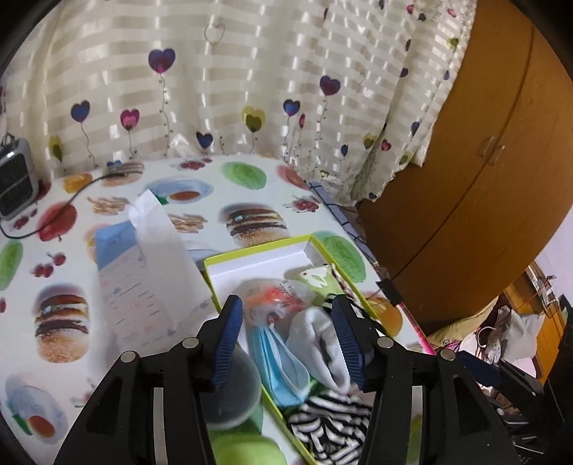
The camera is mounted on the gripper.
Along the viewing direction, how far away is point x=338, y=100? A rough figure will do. ~0.56 metres.
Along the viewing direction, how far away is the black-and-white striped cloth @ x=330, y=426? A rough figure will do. ~0.12 metres.
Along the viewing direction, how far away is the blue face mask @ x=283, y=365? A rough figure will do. ~0.16 metres.
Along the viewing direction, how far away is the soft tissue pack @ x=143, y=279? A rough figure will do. ~0.14 metres.
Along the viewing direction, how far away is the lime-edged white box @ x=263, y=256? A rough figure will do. ~0.27 metres.
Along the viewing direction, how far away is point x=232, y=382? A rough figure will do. ~0.13 metres.
